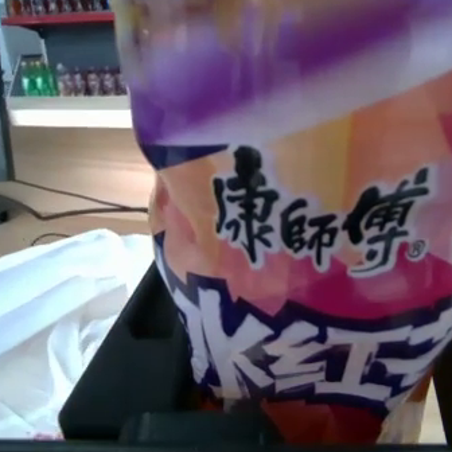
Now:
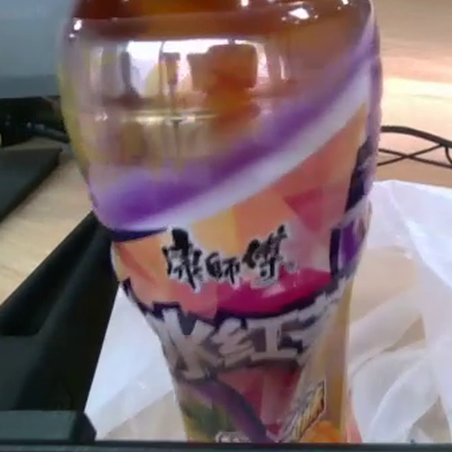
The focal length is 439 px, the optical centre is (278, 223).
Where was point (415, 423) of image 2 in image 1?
hidden
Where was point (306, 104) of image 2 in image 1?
moved
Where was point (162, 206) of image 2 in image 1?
moved
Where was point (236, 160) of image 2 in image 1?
moved
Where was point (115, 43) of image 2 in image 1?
moved
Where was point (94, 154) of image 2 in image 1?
moved
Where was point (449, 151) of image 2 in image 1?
hidden
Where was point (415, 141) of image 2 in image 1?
hidden
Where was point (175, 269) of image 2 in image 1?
moved
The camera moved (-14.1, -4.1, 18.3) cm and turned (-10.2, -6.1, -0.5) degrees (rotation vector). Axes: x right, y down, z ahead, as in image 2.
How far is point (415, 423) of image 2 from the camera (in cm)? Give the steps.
Match in image 1: hidden, so can't triangulate
Depth ~ 18.0 cm
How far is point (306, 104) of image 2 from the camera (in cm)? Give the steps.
Match in image 1: it moved, so can't triangulate
Depth ~ 6.5 cm
